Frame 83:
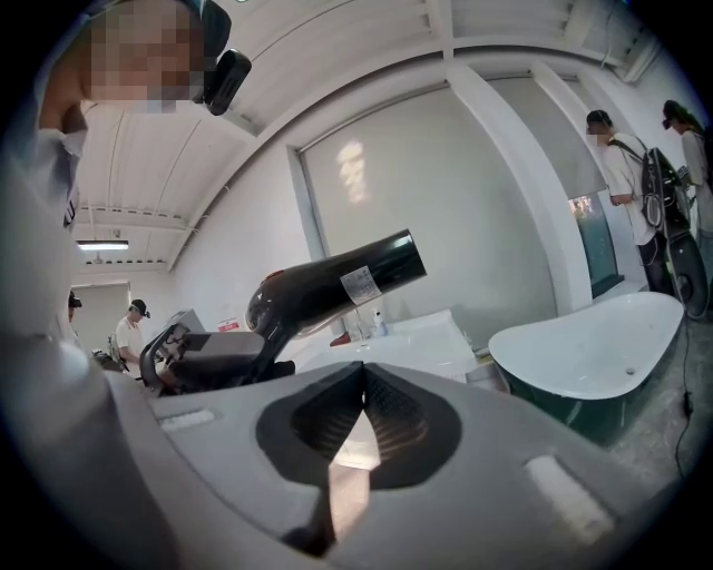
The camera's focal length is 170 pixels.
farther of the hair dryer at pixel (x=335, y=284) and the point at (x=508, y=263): point at (x=508, y=263)
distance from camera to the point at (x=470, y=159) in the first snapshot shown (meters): 0.947
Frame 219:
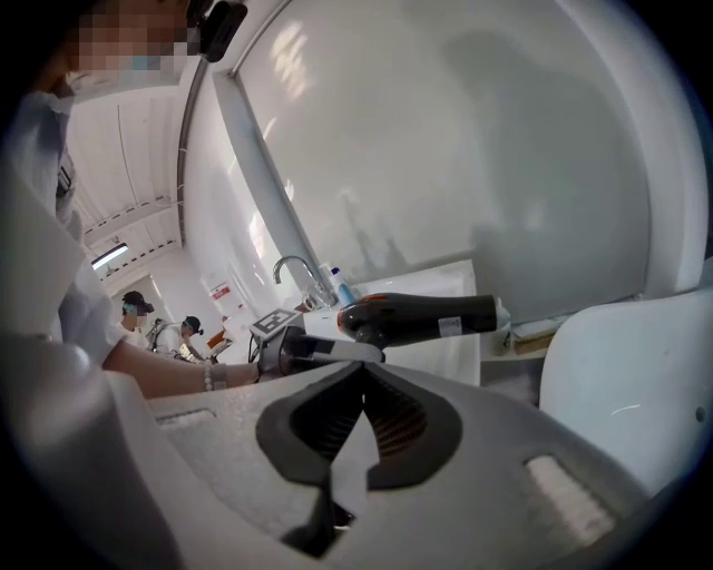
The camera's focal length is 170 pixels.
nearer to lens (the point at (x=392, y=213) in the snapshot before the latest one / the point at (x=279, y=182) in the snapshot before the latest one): point at (x=392, y=213) in the snapshot before the latest one
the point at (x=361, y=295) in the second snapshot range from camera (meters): 0.619
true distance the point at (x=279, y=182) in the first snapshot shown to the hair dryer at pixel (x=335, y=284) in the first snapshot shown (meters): 1.717
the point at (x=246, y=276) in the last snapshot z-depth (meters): 1.327
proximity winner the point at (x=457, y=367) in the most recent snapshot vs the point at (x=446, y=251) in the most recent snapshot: point at (x=457, y=367) in the most recent snapshot
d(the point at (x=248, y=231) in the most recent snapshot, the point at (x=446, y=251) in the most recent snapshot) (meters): 1.109
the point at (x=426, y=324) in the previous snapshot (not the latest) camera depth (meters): 0.936
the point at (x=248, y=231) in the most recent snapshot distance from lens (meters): 0.943
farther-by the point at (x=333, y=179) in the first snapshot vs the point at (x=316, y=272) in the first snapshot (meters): 1.192
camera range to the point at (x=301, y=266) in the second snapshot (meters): 0.935
